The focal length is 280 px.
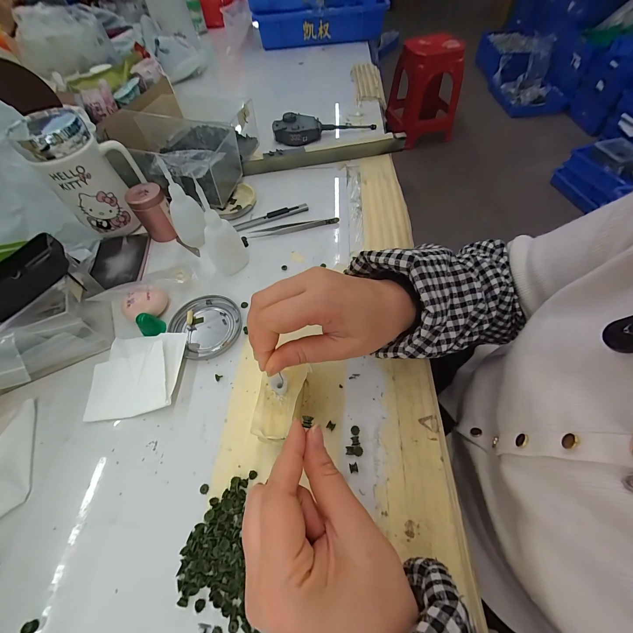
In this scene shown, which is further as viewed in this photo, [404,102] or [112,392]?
[404,102]

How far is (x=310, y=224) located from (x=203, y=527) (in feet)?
1.147

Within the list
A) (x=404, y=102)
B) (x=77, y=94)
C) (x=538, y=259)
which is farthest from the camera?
(x=404, y=102)

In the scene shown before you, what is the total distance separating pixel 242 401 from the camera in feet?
0.903

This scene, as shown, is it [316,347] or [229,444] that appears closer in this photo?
[316,347]

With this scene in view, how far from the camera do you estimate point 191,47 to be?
699 millimetres

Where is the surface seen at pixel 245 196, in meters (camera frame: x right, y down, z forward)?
(-0.113, -0.191, 0.451)

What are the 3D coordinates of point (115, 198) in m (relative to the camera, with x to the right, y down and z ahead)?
(-0.266, -0.155, 0.374)

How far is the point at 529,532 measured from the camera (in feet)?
0.611

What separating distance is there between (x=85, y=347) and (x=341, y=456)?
283 millimetres

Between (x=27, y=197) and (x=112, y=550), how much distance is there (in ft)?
1.345

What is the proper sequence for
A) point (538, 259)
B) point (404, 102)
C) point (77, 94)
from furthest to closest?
point (404, 102)
point (77, 94)
point (538, 259)

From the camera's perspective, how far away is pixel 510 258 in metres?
0.304

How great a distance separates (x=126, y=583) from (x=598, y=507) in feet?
1.034

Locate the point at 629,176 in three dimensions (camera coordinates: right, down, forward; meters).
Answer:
(1.520, -0.682, 1.377)

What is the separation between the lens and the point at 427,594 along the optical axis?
143 millimetres

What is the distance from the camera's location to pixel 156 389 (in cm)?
27.2

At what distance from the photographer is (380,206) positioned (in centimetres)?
40.4

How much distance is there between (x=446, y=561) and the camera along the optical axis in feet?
0.667

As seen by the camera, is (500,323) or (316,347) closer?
(316,347)

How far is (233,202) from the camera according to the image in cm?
44.6

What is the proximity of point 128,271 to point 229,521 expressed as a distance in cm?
31.6

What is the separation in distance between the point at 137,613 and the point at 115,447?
0.122 meters
